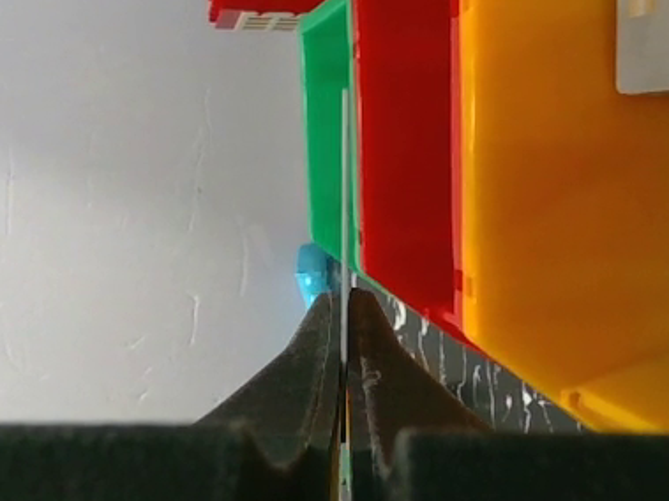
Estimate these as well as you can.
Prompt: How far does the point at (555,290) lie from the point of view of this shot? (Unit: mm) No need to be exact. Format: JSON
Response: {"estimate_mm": 222}

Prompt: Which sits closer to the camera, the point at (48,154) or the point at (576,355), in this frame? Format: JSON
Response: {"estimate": "point at (576,355)"}

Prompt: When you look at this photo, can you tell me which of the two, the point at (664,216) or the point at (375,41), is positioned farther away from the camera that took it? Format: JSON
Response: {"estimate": "point at (375,41)"}

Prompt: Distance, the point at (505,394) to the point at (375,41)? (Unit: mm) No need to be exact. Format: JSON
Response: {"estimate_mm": 200}

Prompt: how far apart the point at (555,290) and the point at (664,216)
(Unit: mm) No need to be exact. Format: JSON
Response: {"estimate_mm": 46}

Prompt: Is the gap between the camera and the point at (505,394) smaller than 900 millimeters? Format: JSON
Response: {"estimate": true}

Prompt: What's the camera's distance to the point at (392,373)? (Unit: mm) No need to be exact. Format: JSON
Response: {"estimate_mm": 97}

